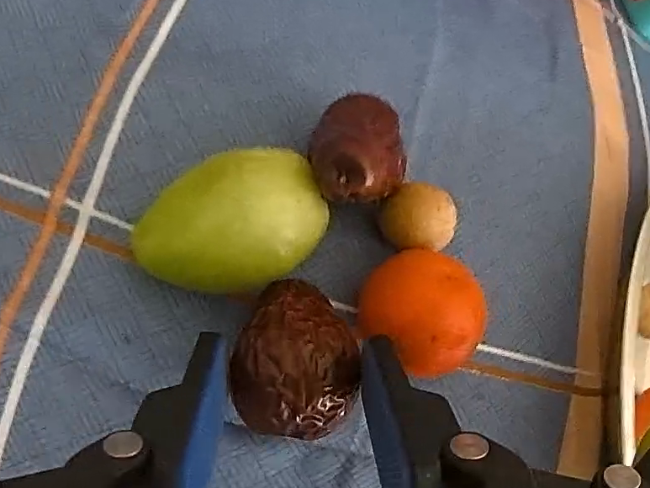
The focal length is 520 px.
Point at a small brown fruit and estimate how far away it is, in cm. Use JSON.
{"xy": [416, 214], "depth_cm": 15.6}
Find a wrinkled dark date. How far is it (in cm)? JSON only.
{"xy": [295, 369], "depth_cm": 12.4}
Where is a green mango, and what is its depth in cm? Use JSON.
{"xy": [232, 219], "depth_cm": 12.9}
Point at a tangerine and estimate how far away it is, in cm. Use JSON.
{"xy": [420, 312], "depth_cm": 13.5}
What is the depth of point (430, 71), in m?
0.20
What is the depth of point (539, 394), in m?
0.17
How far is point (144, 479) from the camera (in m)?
0.08
